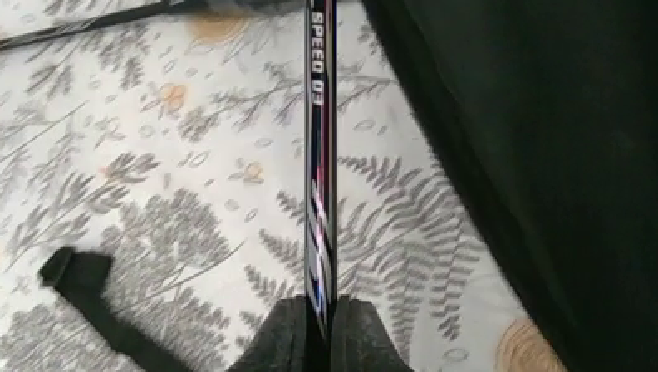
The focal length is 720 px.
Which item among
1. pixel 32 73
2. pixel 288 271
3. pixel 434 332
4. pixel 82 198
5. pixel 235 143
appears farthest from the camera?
pixel 32 73

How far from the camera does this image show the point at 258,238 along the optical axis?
1.093 feet

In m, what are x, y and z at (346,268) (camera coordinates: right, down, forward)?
(0.008, 0.036, 0.311)

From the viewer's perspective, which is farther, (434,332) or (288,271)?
(288,271)

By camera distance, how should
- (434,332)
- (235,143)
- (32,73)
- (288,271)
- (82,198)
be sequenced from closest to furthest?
1. (434,332)
2. (288,271)
3. (235,143)
4. (82,198)
5. (32,73)

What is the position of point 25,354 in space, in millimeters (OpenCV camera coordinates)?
(-160, 89, 374)

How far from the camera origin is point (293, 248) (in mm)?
324

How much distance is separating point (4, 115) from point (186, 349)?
0.193m

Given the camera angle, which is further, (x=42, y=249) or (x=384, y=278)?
(x=42, y=249)

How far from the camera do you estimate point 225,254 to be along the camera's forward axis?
33.8 centimetres

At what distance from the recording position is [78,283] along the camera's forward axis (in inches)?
14.38

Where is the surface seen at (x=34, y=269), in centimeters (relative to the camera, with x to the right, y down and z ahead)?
(-15.9, 4.6, 38.6)

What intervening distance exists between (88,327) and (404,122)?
19.0 cm

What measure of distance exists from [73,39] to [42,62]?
25 mm

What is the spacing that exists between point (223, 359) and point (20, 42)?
0.756 feet

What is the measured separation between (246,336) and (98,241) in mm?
103

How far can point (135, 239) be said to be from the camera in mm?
362

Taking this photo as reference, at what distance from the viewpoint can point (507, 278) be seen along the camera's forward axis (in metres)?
0.275

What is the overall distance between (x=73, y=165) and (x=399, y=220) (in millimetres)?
191

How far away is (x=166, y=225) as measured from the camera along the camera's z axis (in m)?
0.357

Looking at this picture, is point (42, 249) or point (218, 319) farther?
point (42, 249)

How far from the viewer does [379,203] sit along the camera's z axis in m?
0.312

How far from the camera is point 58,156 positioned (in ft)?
1.305
